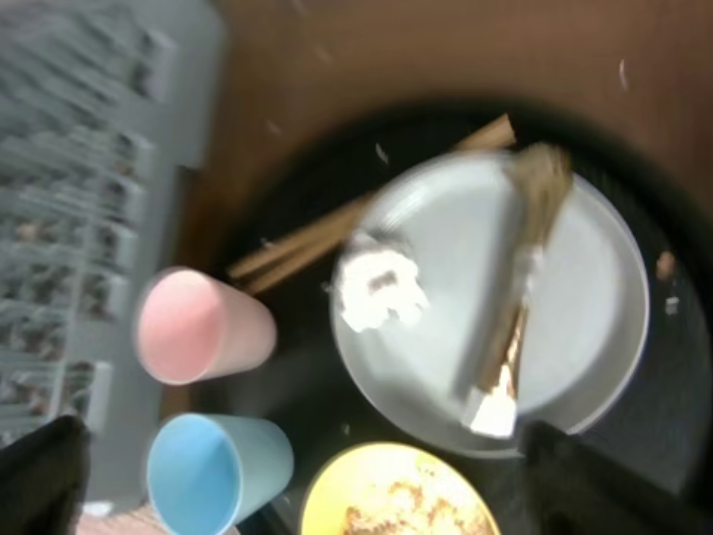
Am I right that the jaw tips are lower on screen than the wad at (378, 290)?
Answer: Yes.
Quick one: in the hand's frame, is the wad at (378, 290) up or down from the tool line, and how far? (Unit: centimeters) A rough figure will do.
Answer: The gripper should go 9 centimeters down.
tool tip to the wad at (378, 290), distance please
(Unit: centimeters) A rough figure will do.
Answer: That's about 26 centimeters.
